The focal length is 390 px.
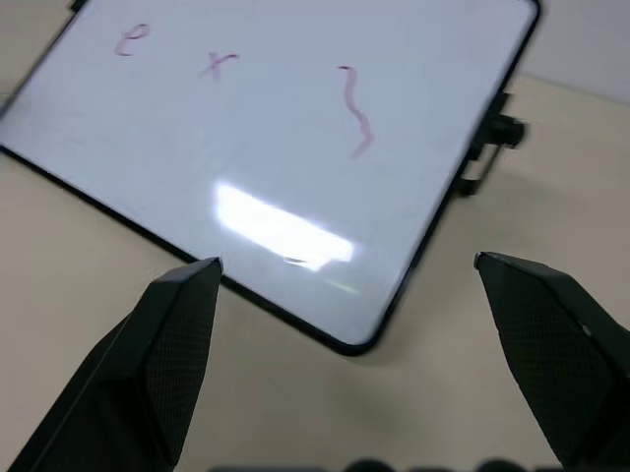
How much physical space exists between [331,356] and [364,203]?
7.4 cm

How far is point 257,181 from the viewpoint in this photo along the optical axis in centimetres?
20.0

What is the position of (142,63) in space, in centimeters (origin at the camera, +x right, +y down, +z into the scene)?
(-10.2, -10.5, 23.5)

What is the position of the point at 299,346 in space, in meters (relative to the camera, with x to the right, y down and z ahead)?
(-0.005, 0.050, 0.175)

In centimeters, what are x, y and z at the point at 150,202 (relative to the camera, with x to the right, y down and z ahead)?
(-8.5, -1.8, 20.7)

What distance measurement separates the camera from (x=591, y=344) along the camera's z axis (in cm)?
6.3

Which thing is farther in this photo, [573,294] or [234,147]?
[234,147]

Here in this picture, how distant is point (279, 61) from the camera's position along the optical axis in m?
0.22

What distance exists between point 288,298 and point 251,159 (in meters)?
0.08

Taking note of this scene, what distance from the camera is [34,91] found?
0.25 metres

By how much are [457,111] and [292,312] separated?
12.8 cm

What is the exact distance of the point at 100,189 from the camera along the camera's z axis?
0.706 feet

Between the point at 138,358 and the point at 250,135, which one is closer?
the point at 138,358

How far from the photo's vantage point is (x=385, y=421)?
166mm

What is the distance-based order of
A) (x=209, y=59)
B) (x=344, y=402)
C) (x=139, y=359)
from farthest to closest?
1. (x=209, y=59)
2. (x=344, y=402)
3. (x=139, y=359)

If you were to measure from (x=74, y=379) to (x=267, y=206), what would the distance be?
141 mm

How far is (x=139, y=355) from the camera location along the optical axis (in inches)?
2.41

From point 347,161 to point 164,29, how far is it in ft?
0.49

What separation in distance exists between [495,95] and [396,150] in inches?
2.27

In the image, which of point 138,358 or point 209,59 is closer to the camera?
point 138,358

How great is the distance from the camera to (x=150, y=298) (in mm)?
73

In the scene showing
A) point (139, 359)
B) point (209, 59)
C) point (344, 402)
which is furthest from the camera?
point (209, 59)

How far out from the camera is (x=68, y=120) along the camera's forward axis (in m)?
0.23
